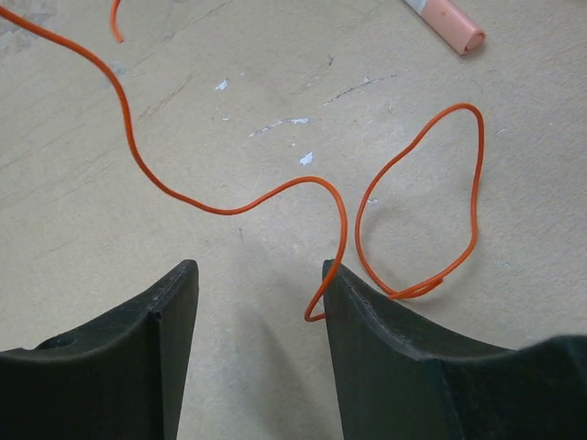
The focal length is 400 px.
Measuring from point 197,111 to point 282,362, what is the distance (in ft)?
0.460

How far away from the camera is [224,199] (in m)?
0.195

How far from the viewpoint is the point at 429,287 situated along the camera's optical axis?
6.12 inches

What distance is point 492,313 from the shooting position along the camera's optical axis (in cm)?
14.8

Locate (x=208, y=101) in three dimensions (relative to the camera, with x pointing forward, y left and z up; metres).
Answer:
(0.219, 0.047, 0.066)

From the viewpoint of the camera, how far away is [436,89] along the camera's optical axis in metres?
0.183

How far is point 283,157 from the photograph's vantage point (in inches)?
7.61

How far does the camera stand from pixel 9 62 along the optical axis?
11.43 inches

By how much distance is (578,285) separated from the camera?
143 millimetres

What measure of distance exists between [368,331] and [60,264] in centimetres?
19.2

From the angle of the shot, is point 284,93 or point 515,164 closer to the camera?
point 515,164

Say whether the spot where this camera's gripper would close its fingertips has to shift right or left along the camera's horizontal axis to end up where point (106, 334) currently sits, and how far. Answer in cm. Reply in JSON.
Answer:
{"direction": "left", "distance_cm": 2.4}

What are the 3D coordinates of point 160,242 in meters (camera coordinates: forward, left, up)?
(0.197, 0.068, -0.011)

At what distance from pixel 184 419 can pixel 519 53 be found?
0.212m

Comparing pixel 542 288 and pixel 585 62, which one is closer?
pixel 542 288

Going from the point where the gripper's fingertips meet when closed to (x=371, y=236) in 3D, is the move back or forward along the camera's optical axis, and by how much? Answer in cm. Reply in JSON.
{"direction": "forward", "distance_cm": 2.0}

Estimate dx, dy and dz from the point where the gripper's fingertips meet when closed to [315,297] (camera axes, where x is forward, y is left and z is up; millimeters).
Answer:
(17, -22, -14)

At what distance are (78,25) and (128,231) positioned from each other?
180mm

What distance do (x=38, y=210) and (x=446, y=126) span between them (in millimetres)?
229

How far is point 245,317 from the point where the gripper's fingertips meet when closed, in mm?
35

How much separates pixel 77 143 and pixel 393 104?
0.616ft

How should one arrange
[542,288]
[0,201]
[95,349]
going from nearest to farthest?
[95,349] → [542,288] → [0,201]

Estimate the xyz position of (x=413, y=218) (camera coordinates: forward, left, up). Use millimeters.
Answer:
(167, -48, 1)

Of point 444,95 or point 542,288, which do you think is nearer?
point 542,288

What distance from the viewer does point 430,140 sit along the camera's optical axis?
0.576ft

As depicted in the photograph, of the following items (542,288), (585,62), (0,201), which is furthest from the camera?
(0,201)

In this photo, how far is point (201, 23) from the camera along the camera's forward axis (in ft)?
0.792
